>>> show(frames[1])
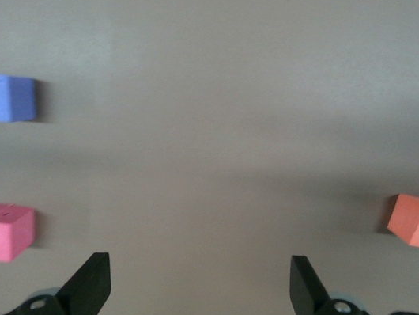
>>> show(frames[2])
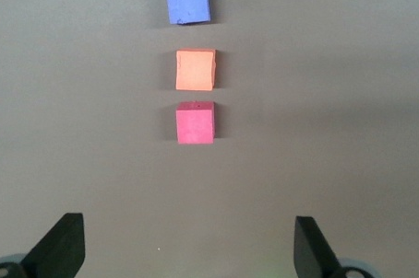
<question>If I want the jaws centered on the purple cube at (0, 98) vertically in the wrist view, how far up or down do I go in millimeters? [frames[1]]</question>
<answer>up: 116 millimetres</answer>
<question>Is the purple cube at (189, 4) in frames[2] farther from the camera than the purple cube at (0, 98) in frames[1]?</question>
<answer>yep</answer>
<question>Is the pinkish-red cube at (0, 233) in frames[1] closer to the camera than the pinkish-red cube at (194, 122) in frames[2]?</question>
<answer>yep</answer>
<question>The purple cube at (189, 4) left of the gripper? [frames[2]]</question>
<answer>yep</answer>
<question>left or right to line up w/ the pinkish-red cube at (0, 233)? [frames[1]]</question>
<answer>left</answer>
